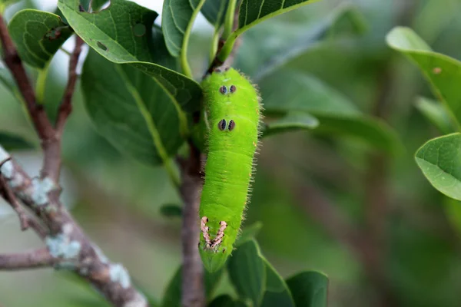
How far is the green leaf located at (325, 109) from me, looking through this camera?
About 7.6 inches.

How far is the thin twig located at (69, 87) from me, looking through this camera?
About 6.1 inches.

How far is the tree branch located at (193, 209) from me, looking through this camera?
About 6.4 inches.

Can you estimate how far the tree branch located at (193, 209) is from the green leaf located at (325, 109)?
About 2.0 inches.

